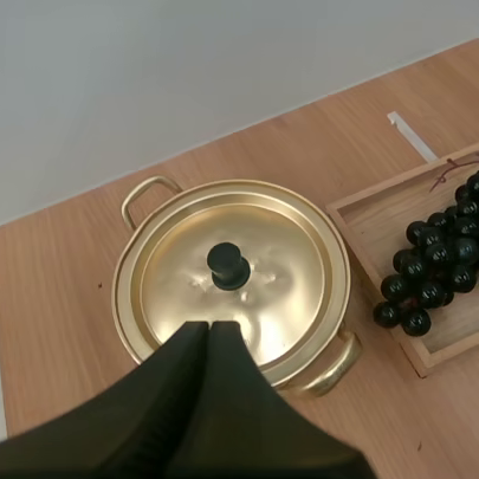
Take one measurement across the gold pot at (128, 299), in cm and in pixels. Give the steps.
Real size ≈ 16.9 cm
Opposite edges: (119, 257), (347, 300)
Apparent size = √((347 - 119)² + (300 - 257)²) = 232 px
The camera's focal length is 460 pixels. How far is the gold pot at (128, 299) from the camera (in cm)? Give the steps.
Depth = focal length · real size / apparent size = 460 · 16.9 / 232 = 33.5 cm
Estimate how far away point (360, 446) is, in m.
0.328
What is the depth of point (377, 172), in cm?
45.8
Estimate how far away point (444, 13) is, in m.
0.501
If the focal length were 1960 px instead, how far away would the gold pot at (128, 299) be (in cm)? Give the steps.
Depth = focal length · real size / apparent size = 1960 · 16.9 / 232 = 142.8 cm
